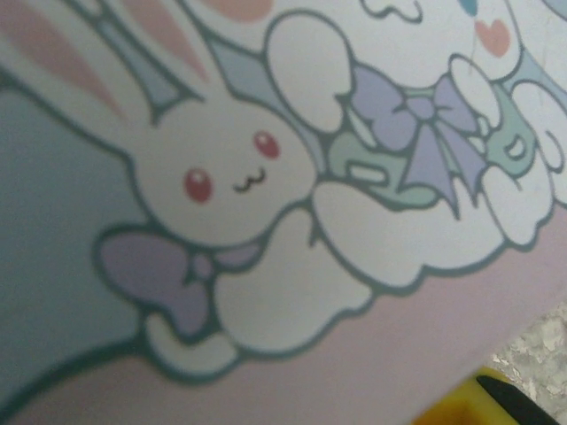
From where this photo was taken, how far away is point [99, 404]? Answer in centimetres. Estimated at 3.1 cm.
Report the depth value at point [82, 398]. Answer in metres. Estimated at 0.031 m.
